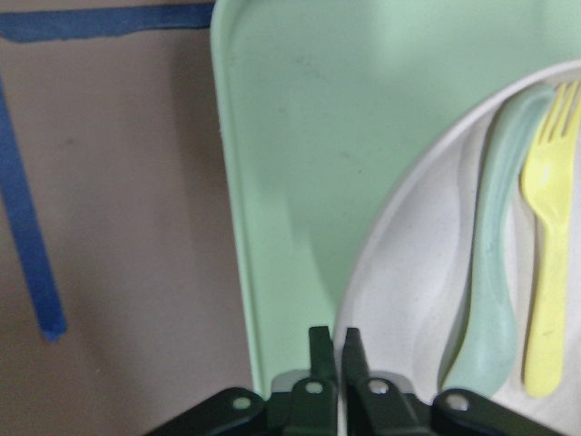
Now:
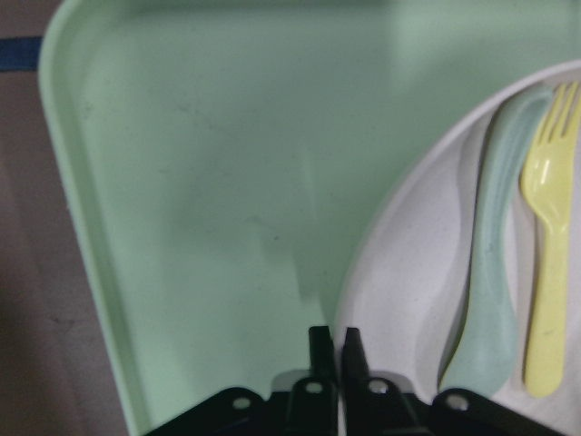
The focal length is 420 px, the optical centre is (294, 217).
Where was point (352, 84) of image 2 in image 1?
[386, 73]
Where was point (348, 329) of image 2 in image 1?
on the gripper
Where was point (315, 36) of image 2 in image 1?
[359, 36]
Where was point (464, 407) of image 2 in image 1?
on the gripper
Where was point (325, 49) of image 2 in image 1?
[366, 46]
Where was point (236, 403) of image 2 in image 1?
on the gripper
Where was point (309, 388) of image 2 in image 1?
on the gripper
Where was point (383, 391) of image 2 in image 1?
on the gripper
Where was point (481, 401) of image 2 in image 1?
on the gripper
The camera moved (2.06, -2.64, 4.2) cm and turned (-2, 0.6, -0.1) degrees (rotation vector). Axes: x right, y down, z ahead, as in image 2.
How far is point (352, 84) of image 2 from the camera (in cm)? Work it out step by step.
Match in image 1: (386, 73)
Lens distortion: small
Corrected for the turn = (386, 73) rotated by (2, -0.6, 0.1) degrees = (383, 57)
Shift in x = 383 − 352 = 31 px
Pixels from centre = 383 − 294 = 89 px
Depth = (focal length × move right − pixels from centre × move ahead) ÷ shift = (420 × 2.06 − 89 × 4.2) ÷ 31 = (865.2 − 373.8) ÷ 31 = 491.4 ÷ 31 = 15.9 cm
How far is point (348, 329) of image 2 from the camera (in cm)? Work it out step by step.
Match in image 1: it moves with the camera, so can't triangulate
Depth ≈ 15.5 cm
